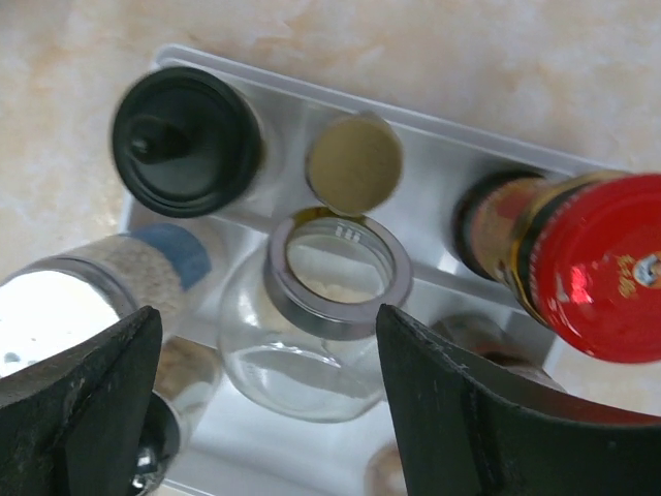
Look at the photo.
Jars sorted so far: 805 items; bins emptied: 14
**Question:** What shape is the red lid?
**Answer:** The red lid is round.

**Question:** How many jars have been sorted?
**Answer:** So far, 805 jars have been sorted.

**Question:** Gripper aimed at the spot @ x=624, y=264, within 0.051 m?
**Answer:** No.

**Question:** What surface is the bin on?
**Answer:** A beige, marbled surface

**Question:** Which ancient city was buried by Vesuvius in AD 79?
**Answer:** Pompeii was buried when Vesuvius erupted in AD 79.

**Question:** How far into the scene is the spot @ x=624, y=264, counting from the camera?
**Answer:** 0.147 m.

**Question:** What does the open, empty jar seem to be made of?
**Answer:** Clear glass

